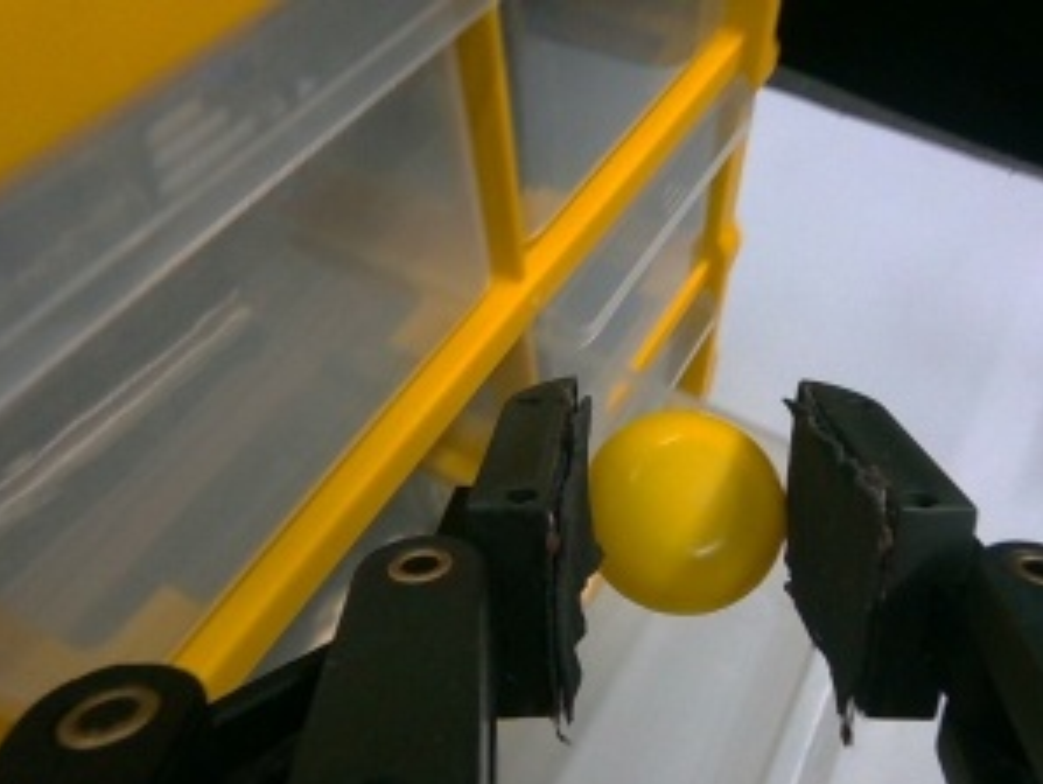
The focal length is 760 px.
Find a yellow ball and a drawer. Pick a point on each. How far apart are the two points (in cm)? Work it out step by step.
Yellow ball: at (684, 484), depth: about 9.0 cm
Drawer: at (596, 50), depth: about 16.3 cm
Difference in the image plane: about 8.8 cm
Depth difference = 16.3 - 9.0 = 7.3 cm
Distance = sqrt(difference in the image plane^2 + depth difference^2) = sqrt(8.8^2 + 7.3^2) = 11.4 cm
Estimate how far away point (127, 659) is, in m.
0.115
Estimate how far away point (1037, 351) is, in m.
0.440
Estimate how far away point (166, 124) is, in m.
0.075
